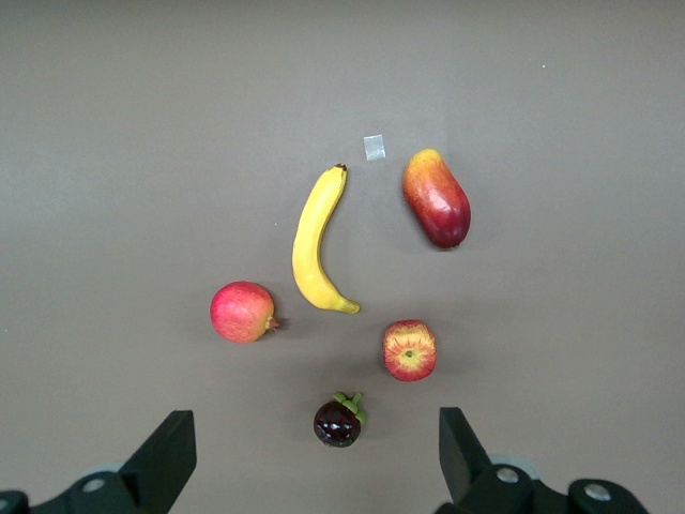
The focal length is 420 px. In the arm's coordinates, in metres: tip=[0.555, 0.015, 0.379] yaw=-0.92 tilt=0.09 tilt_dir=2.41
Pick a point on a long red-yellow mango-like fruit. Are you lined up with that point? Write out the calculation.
Long red-yellow mango-like fruit: at (435, 198)
Going straight down, the gripper lands at: (363, 278)
Offset right in the image: about 0.086 m
Offset up in the image: about 0.099 m
Image right, in the arm's axes = (cos(yaw), sin(yaw)) = (cos(-0.92), sin(-0.92)) = (0.606, -0.796)
Image up, in the arm's axes = (-sin(yaw), cos(yaw)) = (0.796, 0.606)
Move = offset right * image right + offset up * image up = 0.086 * (0.606, -0.796) + 0.099 * (0.796, 0.606) = (0.131, -0.008) m
Target = tip + move = (0.555, 0.015) + (0.131, -0.008) = (0.686, 0.007) m
Length of the move = sqrt(0.131^2 + (-0.008)^2) = 0.131 m
Lined up (within 0.02 m)? 0.131 >= 0.02, so no
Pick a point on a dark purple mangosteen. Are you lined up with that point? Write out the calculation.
Dark purple mangosteen: at (339, 423)
Going straight down, the gripper lands at: (363, 278)
Offset right in the image: about -0.029 m
Offset up in the image: about -0.174 m
Image right, in the arm's axes = (cos(yaw), sin(yaw)) = (cos(-0.92), sin(-0.92)) = (0.606, -0.796)
Image up, in the arm's axes = (-sin(yaw), cos(yaw)) = (0.796, 0.606)
Move = offset right * image right + offset up * image up = -0.029 * (0.606, -0.796) + (-0.174) * (0.796, 0.606) = (-0.156, -0.082) m
Target = tip + move = (0.555, 0.015) + (-0.156, -0.082) = (0.399, -0.067) m
Length of the move = sqrt((-0.156)^2 + (-0.082)^2) = 0.176 m
Lined up (within 0.02 m)? 0.176 >= 0.02, so no
